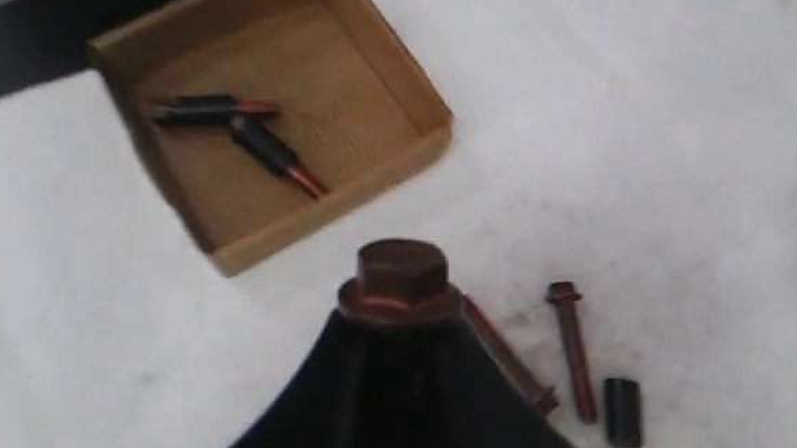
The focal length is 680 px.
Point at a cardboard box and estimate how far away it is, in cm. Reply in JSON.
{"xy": [288, 31], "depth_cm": 46.5}
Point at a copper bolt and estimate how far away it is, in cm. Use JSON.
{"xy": [562, 297], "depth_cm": 39.1}
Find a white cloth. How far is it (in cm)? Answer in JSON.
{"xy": [614, 17], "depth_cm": 48.7}
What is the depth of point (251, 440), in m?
0.075
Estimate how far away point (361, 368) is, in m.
0.092
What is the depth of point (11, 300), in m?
0.383
